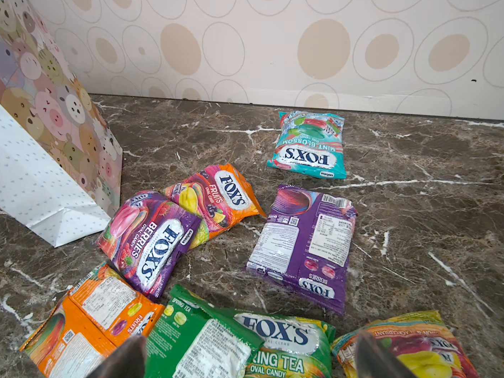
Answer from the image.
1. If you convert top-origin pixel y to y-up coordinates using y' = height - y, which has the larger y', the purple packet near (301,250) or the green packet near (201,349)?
The purple packet
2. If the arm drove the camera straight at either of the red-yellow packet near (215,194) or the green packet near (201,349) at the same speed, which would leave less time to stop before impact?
The green packet
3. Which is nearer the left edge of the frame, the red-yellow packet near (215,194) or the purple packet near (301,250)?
The red-yellow packet
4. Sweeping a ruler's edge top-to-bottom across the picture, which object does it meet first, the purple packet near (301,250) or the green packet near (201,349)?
The purple packet
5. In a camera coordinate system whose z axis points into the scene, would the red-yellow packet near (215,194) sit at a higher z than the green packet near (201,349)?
Yes
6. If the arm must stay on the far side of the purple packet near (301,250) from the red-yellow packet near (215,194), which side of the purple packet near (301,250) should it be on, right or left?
Right
